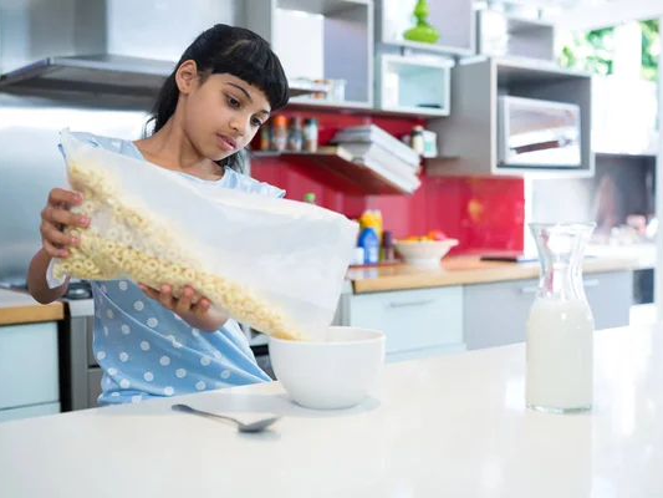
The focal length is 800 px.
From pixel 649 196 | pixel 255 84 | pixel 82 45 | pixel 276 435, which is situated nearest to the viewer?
pixel 276 435

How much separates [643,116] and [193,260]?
192 inches

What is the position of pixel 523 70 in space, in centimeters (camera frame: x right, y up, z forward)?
(87, 81, 360)

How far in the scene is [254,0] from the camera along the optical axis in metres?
2.93

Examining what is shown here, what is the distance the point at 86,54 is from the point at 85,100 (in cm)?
17

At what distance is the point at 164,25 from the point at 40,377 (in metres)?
1.28

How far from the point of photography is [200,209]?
918 mm

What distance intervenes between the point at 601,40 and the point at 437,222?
3486 millimetres

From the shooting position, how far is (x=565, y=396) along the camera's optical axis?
0.97 m

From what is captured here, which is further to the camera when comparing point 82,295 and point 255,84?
point 82,295

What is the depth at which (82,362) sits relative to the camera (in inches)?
85.1

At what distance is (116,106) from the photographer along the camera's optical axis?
284 cm

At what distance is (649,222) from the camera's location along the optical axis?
571 cm

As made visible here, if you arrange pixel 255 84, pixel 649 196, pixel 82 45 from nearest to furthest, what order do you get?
1. pixel 255 84
2. pixel 82 45
3. pixel 649 196

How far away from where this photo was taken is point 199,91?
58.2 inches

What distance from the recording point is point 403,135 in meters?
3.65

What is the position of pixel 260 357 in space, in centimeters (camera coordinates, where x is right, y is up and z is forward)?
(-23, -35, 254)

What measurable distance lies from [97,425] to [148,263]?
7.7 inches

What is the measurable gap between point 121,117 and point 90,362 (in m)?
1.04

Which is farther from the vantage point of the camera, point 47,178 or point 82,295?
point 47,178

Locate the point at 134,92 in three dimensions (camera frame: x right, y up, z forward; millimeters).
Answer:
(-696, 553, 2837)

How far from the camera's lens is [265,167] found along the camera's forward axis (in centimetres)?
320
